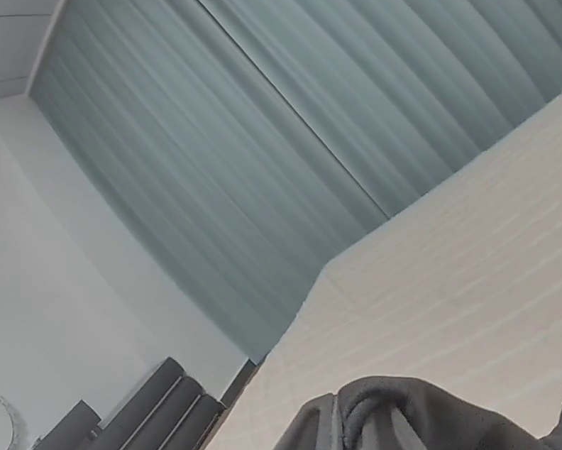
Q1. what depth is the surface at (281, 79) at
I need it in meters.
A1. 1.832 meters

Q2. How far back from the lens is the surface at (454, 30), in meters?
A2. 1.400 meters

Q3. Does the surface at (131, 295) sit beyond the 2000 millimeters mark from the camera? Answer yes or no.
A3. Yes

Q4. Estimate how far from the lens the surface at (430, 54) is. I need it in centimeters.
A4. 148.8 centimeters

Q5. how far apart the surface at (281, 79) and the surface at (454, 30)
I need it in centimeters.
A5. 89.3 centimeters

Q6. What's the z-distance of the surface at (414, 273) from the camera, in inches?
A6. 36.1 inches

